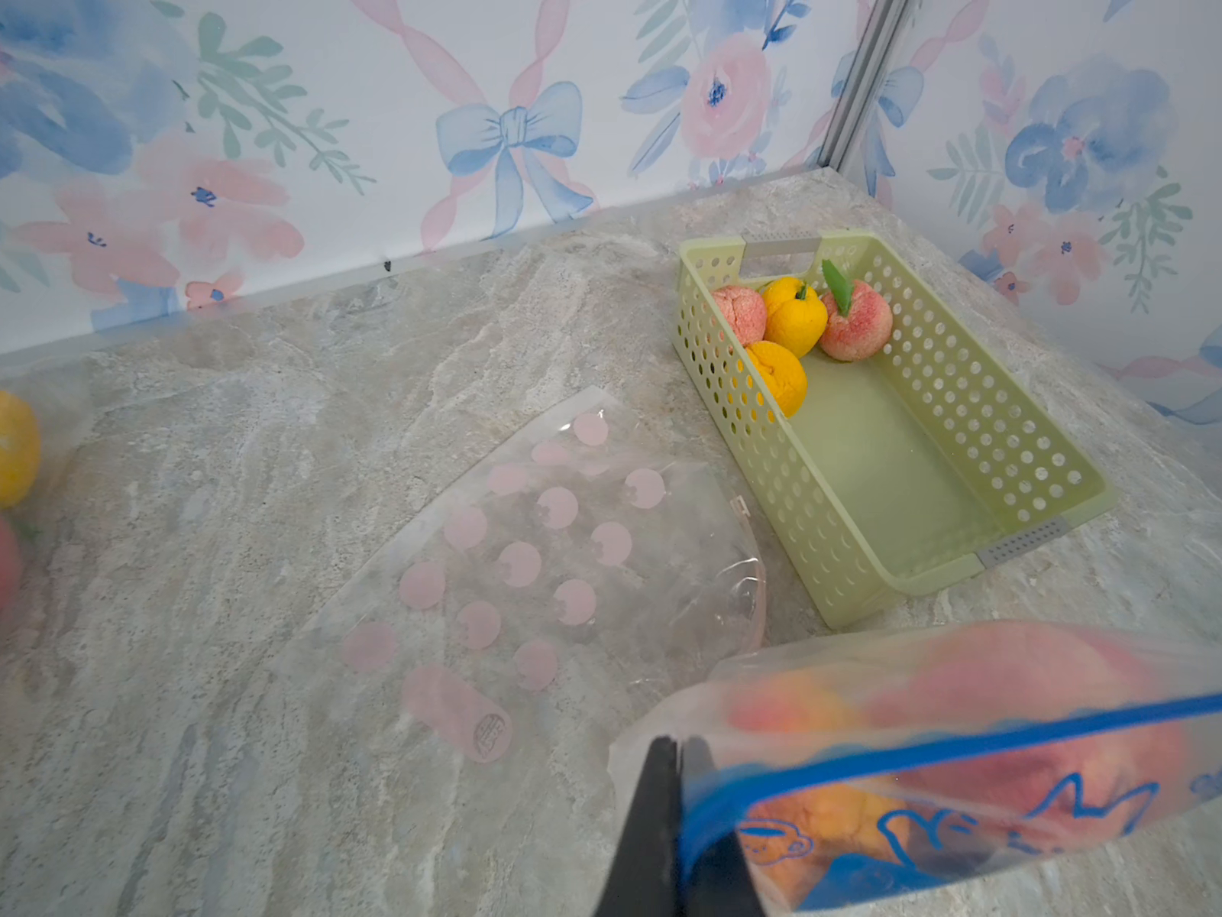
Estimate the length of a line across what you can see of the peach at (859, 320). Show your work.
Physical span ≈ 5.5 cm
Opposite edges: (828, 319), (892, 323)
Span in the image = sqrt((892 - 828)^2 + (323 - 319)^2) = 64 px
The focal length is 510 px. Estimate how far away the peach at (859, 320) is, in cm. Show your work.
Distance from the camera = focal length * physical span / span in the image = 510 * 5.5 / 64 = 43.8 cm
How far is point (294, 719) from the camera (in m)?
0.25
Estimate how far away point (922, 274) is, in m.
0.62
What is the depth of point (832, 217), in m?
0.65
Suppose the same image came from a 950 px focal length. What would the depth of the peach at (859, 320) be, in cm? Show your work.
Distance from the camera = focal length * physical span / span in the image = 950 * 5.5 / 64 = 81.6 cm
